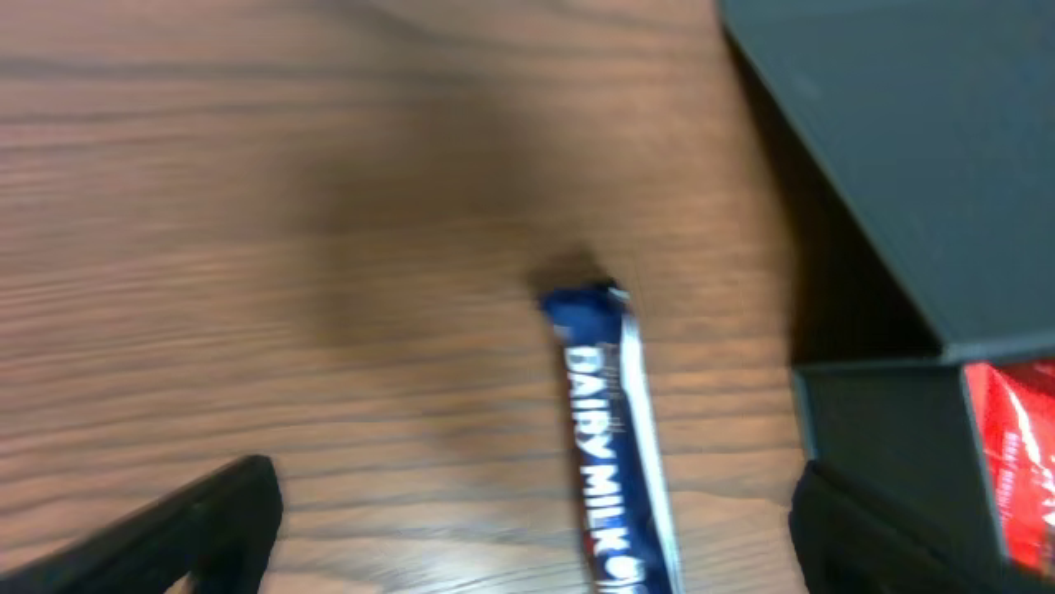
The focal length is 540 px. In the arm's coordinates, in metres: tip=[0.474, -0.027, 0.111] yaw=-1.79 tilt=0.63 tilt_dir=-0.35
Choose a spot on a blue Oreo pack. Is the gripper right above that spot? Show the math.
Blue Oreo pack: pixel (632, 545)
Spot straight below the gripper: (498, 431)
Error right in the image ≈ 0.047 m
Error up in the image ≈ -0.037 m
Image right, in the arm's axes = (cos(yaw), sin(yaw)) = (cos(-1.79), sin(-1.79)) = (-0.217, -0.976)
Image up, in the arm's axes = (-sin(yaw), cos(yaw)) = (0.976, -0.217)
Move = error right × image right + error up × image up = 0.047 × (-0.217, -0.976) + (-0.037) × (0.976, -0.217) = (-0.046, -0.038) m
Target = tip + move = (0.474, -0.027) + (-0.046, -0.038) = (0.428, -0.065) m
Distance to move = √((-0.046)² + (-0.038)²) = 0.060 m
Lined up (within 0.02 m)? 0.060 ≥ 0.02, so no
